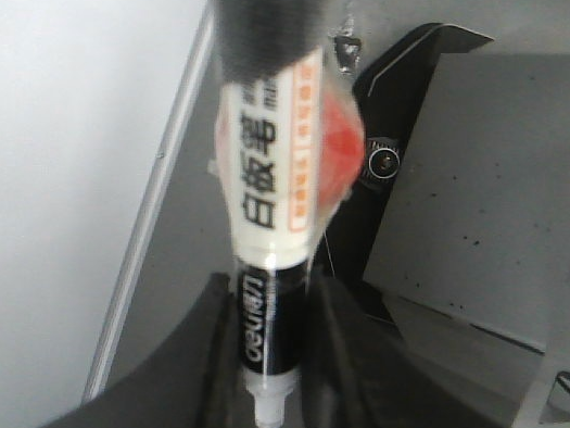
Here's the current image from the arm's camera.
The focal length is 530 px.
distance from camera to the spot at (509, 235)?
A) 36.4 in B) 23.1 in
B) 23.1 in
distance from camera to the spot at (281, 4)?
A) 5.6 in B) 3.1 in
B) 3.1 in
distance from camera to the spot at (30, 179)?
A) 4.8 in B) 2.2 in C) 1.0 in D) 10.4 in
D) 10.4 in
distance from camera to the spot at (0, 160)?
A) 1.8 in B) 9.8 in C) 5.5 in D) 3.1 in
B) 9.8 in
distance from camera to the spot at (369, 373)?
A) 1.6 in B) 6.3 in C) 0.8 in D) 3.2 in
D) 3.2 in
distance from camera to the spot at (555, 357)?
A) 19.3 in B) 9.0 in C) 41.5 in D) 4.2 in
A) 19.3 in
